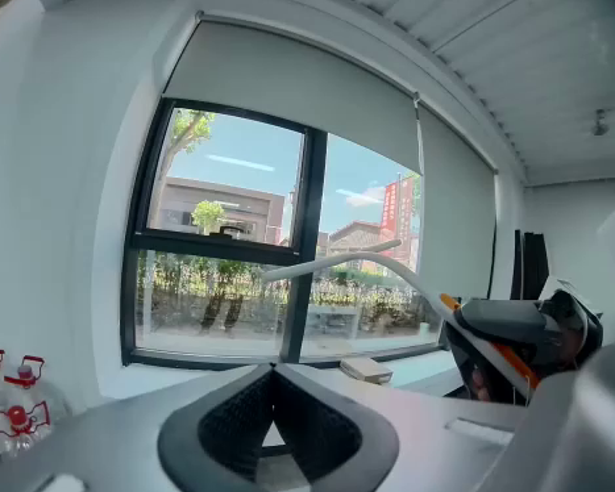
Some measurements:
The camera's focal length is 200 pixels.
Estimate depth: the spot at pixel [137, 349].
28.2 inches.

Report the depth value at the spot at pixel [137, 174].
26.9 inches.

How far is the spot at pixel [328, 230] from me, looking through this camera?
43.8 inches.

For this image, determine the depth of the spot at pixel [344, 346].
48.0 inches.

